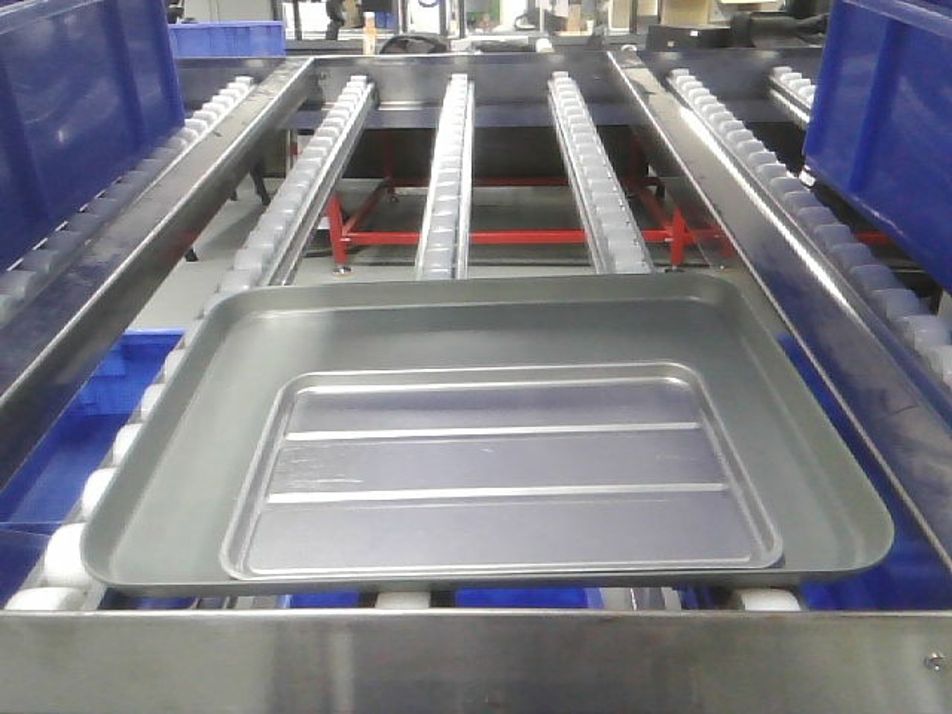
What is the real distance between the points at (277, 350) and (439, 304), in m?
0.113
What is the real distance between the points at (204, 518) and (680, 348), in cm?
28.7
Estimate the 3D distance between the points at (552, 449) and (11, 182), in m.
0.467
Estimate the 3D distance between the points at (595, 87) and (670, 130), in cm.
38.6
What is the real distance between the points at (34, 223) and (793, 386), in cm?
56.9
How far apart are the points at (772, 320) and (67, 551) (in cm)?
39.5
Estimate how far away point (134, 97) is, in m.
0.733
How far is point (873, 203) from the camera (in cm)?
59.7
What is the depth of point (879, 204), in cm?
58.6
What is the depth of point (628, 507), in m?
0.336
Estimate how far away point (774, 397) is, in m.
0.406
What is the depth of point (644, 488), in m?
0.347
